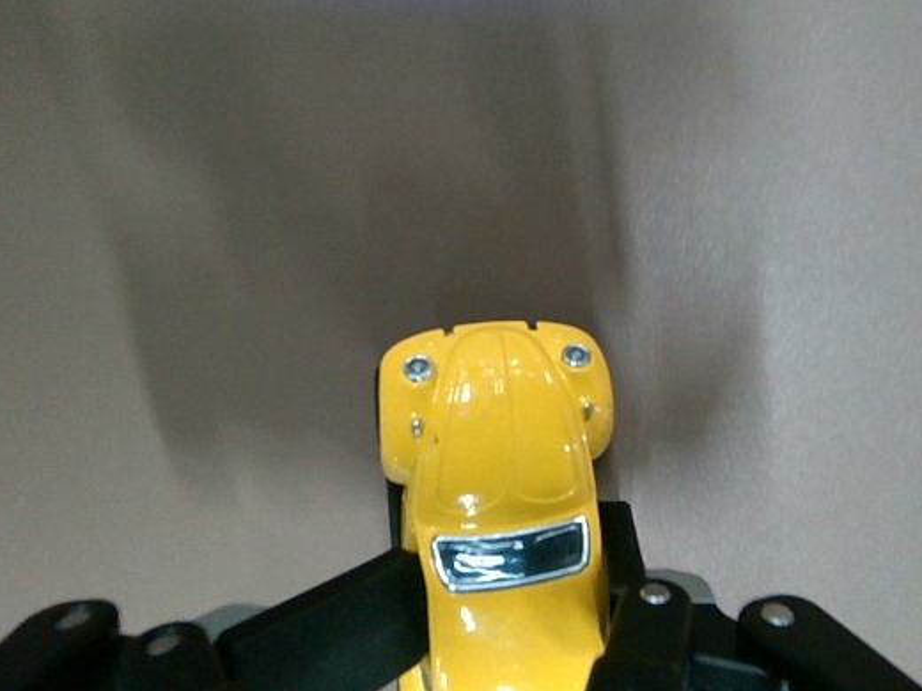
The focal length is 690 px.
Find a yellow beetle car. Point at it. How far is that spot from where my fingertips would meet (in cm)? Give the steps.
Where the fingertips would meet: pixel (512, 534), depth ≈ 16.4 cm
Yellow beetle car: pixel (495, 410), depth ≈ 12.5 cm
Forward = object depth − fingertip depth = 12.5 − 16.4 = -3.9 cm
Right of the fingertips ≈ -0.1 cm
Down from the fingertips ≈ -3.7 cm
Straight-line distance = √(forward² + right² + down²) = √((-3.9)² + (-0.1)² + (-3.7)²) = 5.4 cm
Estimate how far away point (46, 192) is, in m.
0.15
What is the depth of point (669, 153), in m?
0.15
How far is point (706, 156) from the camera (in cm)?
14.5
